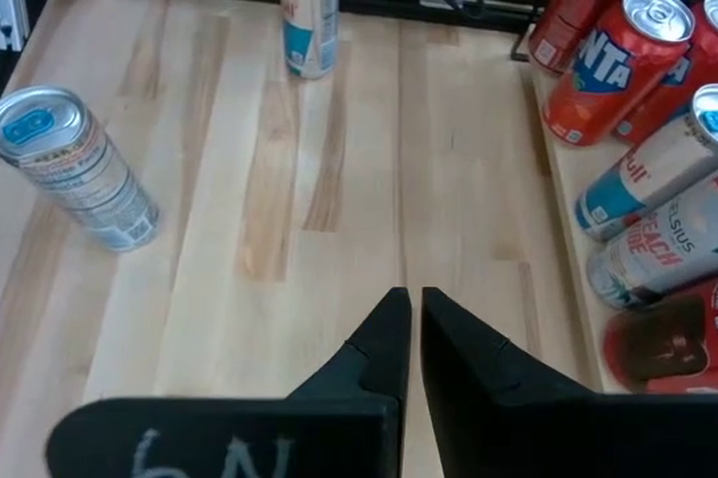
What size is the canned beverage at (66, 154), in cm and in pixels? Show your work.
True span ≈ 13.3 cm
Opposite edges: (8, 96), (150, 238)
Span in pixels = sqrt((150 - 8)^2 + (238 - 96)^2) = 201 px
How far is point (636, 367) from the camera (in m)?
0.288
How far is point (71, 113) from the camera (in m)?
0.250
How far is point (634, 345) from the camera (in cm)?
28.9
